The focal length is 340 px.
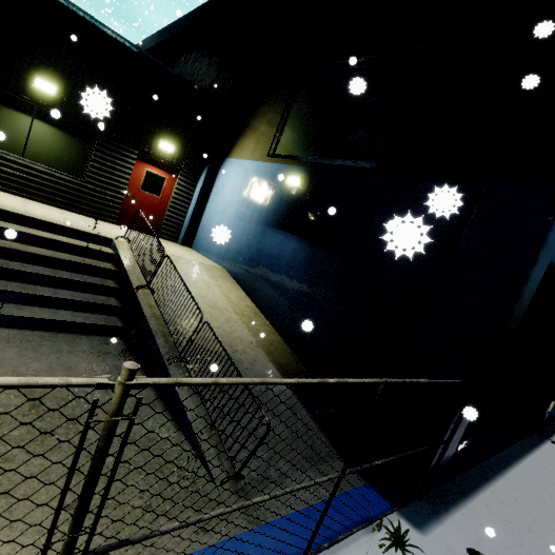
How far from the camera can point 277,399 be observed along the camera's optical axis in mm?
6045

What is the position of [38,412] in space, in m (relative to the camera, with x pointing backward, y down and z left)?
(-3.92, 1.63, 2.89)

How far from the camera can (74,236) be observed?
25.5ft

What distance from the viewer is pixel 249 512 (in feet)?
12.3

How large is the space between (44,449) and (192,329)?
10.9 ft

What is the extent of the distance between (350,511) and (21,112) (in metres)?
11.4

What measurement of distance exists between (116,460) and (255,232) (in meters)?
8.70

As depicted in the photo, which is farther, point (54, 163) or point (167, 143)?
point (167, 143)

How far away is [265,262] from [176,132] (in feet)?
18.3

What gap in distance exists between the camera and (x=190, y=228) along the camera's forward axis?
1225cm

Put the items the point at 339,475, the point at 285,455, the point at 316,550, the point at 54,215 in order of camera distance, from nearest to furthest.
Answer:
the point at 339,475, the point at 316,550, the point at 285,455, the point at 54,215

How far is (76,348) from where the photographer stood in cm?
563

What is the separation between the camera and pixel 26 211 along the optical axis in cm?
752

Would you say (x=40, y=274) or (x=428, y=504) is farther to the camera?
(x=40, y=274)

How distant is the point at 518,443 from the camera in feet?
33.3

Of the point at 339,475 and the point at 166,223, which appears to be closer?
the point at 339,475

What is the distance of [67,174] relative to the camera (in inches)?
378

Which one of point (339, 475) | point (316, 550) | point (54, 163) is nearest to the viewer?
point (339, 475)

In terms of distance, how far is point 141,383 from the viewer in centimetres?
156

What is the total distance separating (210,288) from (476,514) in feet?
22.9

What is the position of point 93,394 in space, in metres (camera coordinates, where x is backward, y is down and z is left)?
(-4.63, 1.65, 2.61)

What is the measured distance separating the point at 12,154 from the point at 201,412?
28.9 ft

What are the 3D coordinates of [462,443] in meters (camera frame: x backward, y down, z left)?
(-8.32, 4.05, -4.49)
